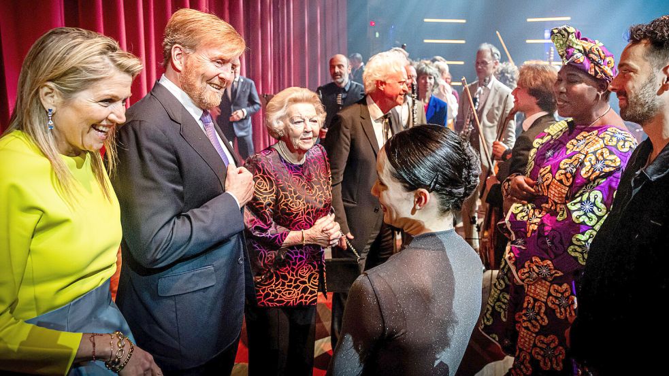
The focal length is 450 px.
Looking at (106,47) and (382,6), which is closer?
(106,47)

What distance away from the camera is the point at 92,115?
1154 mm

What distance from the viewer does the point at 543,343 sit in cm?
201

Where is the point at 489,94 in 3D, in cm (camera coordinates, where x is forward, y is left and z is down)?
(473, -162, -98)

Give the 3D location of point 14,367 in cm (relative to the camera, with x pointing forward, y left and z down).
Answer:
(103, 73, 41)

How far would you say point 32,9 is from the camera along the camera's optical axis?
2.73 meters

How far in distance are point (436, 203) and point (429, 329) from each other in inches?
11.9

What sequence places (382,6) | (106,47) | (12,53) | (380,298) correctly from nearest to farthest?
(380,298)
(106,47)
(12,53)
(382,6)

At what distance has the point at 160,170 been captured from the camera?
1358mm

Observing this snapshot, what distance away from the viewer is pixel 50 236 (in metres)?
1.05

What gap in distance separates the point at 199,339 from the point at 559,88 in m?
1.81

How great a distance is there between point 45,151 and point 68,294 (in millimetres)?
356

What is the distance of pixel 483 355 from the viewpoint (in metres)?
2.86

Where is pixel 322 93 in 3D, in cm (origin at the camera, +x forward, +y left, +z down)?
(573, 15, -120)

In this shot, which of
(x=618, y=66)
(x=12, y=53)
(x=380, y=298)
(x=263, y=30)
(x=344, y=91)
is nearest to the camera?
(x=380, y=298)

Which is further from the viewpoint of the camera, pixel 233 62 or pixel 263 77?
pixel 263 77

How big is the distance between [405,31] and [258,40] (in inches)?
367

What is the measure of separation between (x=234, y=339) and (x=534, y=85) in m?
2.40

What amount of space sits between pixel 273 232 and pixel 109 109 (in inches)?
36.0

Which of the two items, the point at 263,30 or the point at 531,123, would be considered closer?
the point at 531,123

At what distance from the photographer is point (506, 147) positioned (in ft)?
11.2

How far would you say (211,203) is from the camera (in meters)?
1.46

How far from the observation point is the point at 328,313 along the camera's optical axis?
341 cm
